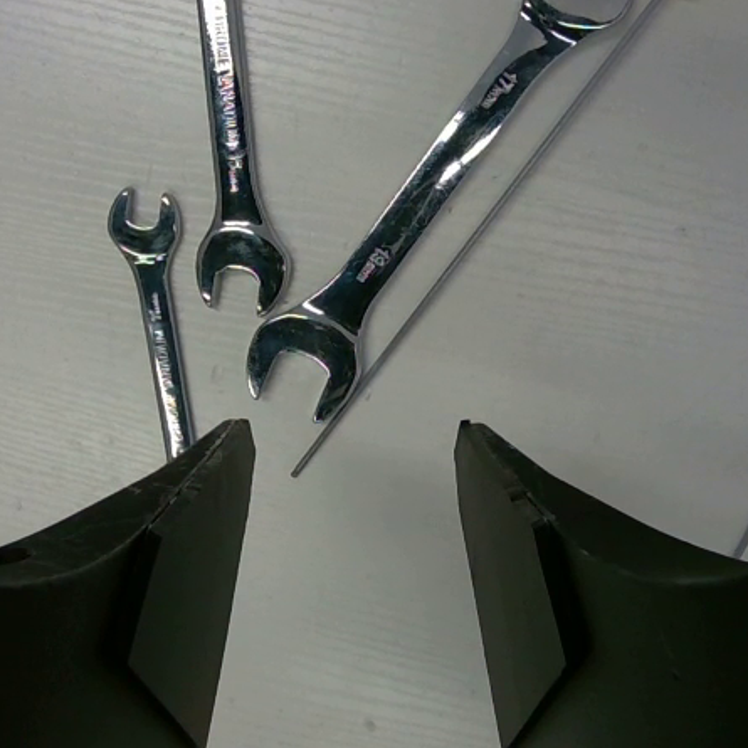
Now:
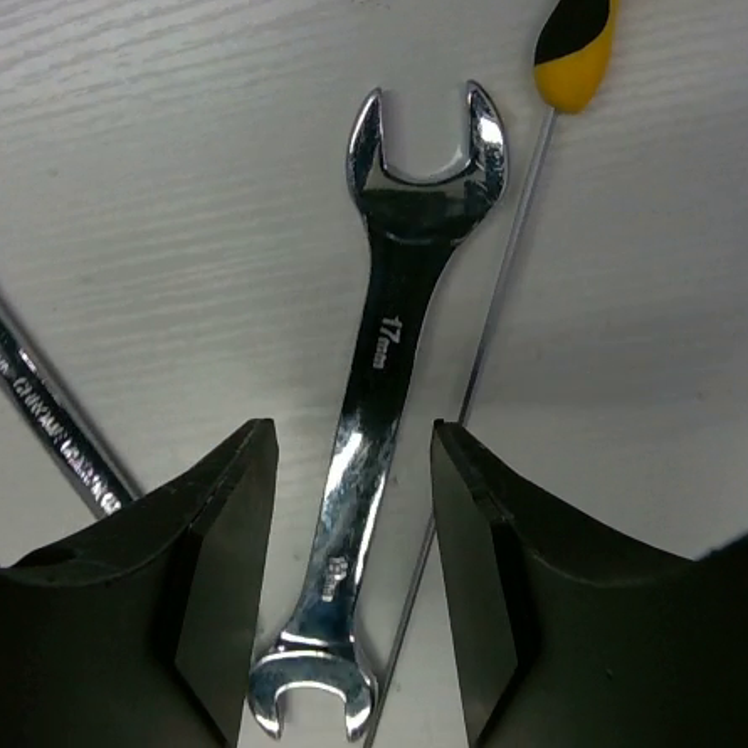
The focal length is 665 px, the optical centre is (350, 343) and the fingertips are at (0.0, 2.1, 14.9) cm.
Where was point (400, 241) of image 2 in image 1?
[544, 22]
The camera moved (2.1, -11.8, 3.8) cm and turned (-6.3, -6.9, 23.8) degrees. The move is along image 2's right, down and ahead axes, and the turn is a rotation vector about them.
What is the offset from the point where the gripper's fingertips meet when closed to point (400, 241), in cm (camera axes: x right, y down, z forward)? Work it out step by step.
Same point in image 1: (544, 22)
Lens distortion: small
Without the rotation = (544, 22) rotated by (6.3, 6.9, -23.8) degrees = (469, -159)
Parallax in y = -159 - 241 = -400 px
Pixels from centre = -159 - 343 = -502 px
Depth = (focal length · move down - pixels from centre · move ahead) / parallax = (665 · (-11.8) - (-502) · 3.8) / (-400) = (-7847 - (-1907.6)) / (-400) = -5939.4 / (-400) = 14.8 cm
Right of the camera = (x - centre x) · depth / focal length = (400 - 350) · 14.8 / 665 = 1.1 cm
Down from the camera = (y - centre y) · depth / focal length = (241 - 343) · 14.8 / 665 = -2.3 cm
From the fingertips = (right, down, depth) - fingertips = (1.1, -2.3, 14.8) - (0.0, 2.1, 14.9) = (1.1, -4.4, -0.1) cm
Is that point where the fingertips would close? no
